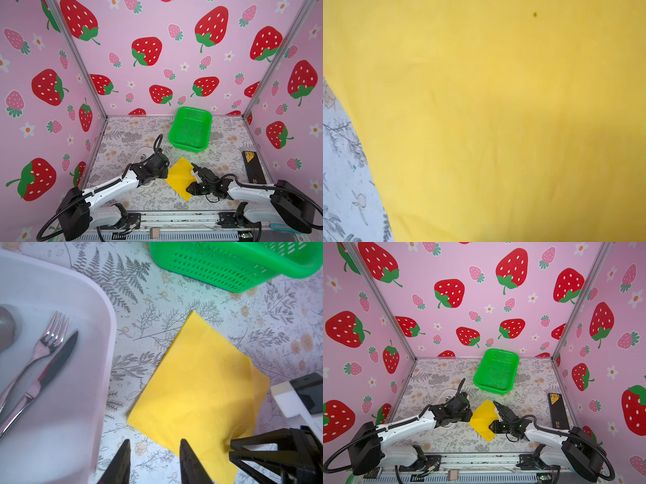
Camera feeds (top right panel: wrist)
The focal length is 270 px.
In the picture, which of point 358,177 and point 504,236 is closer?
point 504,236

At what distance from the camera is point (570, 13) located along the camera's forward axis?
0.072 m

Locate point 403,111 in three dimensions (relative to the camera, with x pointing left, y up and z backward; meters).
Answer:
(0.034, 0.003, -0.114)

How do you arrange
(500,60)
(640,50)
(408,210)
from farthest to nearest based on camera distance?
(408,210), (500,60), (640,50)

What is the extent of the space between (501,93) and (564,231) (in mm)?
43

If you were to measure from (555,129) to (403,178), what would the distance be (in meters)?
0.076

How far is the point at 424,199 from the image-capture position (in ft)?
0.365

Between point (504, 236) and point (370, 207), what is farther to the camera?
point (370, 207)

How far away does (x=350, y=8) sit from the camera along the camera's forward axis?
13.4cm

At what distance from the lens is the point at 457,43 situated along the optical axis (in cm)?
9.4

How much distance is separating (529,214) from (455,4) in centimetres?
6.9

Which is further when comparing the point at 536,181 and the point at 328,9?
the point at 328,9

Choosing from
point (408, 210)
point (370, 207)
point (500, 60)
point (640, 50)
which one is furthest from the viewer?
point (370, 207)

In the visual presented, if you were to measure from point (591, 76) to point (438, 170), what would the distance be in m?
0.064

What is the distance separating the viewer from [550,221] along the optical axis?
7.8 centimetres

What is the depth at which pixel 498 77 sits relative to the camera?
0.280ft

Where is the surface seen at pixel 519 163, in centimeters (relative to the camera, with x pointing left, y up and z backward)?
(-1.1, -1.3, -8.3)

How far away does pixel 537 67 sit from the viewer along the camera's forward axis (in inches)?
3.06

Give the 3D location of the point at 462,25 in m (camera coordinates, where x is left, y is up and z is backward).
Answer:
(0.007, 0.029, -0.093)

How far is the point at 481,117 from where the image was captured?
9.0cm

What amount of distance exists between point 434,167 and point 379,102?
0.142 ft

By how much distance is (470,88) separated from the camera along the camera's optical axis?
0.302 ft

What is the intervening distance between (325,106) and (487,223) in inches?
5.30
